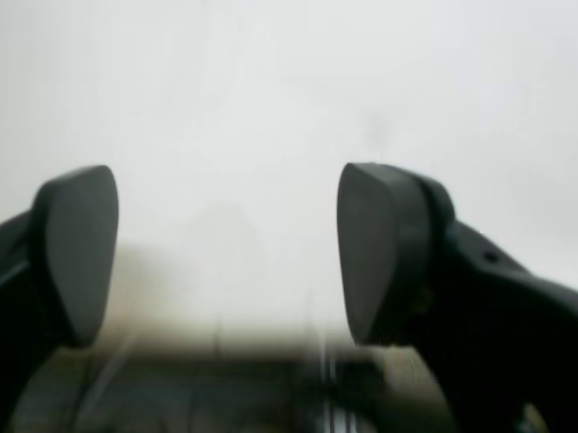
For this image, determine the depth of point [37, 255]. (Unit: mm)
72 millimeters
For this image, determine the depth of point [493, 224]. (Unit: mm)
200 millimeters
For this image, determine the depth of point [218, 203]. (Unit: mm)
178 millimeters
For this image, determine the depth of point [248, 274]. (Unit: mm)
172 millimeters
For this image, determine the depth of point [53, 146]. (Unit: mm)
178 millimeters
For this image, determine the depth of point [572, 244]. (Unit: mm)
203 millimeters
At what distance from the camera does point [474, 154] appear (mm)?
210 millimeters
